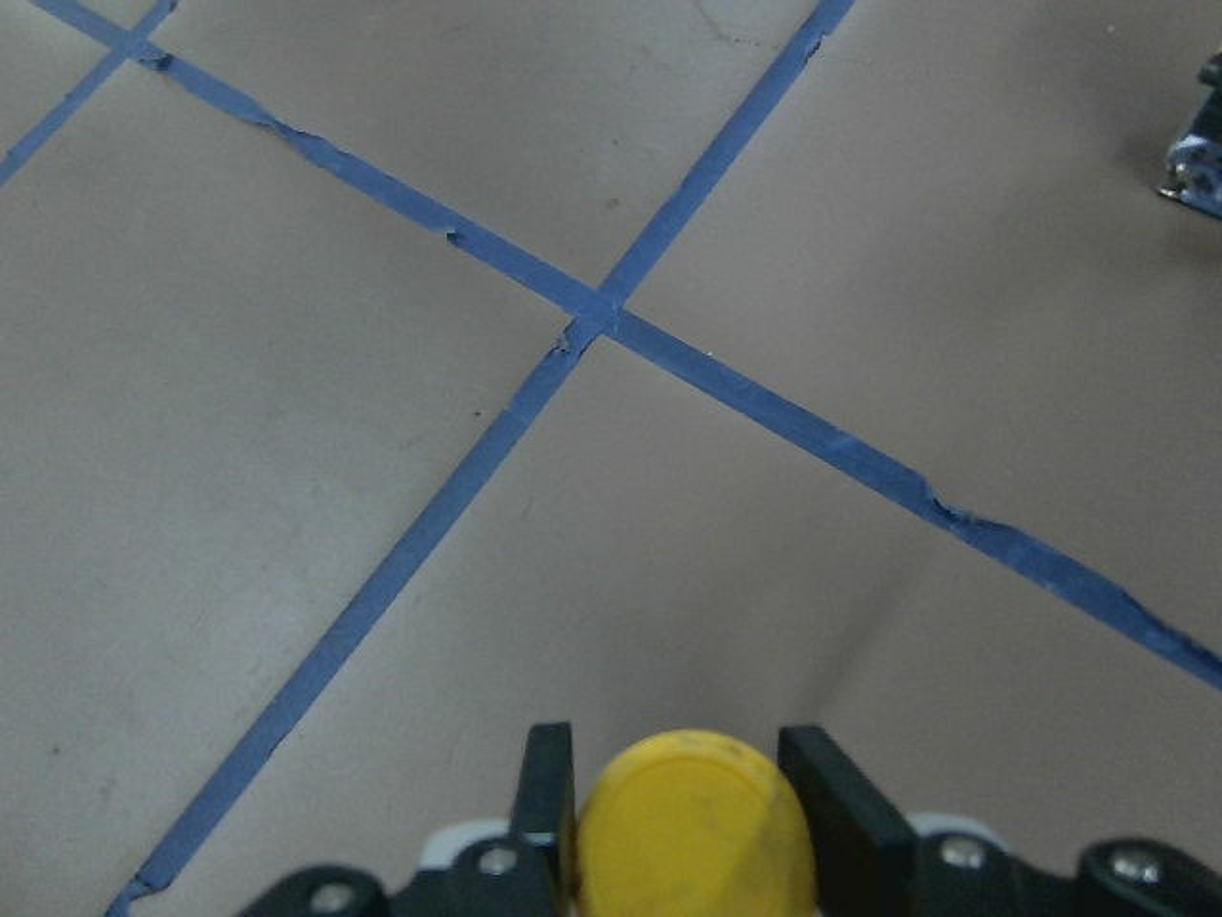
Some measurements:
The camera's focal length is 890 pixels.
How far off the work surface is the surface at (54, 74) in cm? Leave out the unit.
0.0
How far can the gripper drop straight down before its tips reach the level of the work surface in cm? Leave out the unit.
5.7
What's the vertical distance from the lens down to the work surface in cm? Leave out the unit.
22.6
